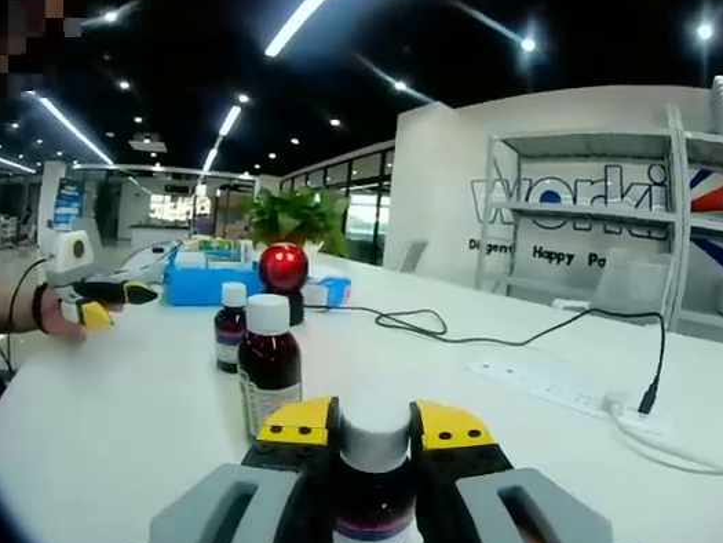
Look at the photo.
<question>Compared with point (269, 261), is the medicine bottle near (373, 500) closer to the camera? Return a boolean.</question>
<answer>True</answer>
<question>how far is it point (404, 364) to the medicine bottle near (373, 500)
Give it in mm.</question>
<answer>Measured in 3D, the distance from point (404, 364) to the medicine bottle near (373, 500) is 294 mm.</answer>
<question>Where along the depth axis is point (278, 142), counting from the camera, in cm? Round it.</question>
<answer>Point (278, 142) has a depth from the camera of 527 cm.</answer>
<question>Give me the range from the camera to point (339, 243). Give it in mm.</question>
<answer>The distance from the camera to point (339, 243) is 925 mm.</answer>
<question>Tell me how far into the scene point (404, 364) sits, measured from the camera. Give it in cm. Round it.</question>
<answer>Along the camera's viewing axis, point (404, 364) is 38 cm out.</answer>
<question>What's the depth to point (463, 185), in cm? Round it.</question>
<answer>From the viewpoint of this photo, point (463, 185) is 280 cm away.</answer>
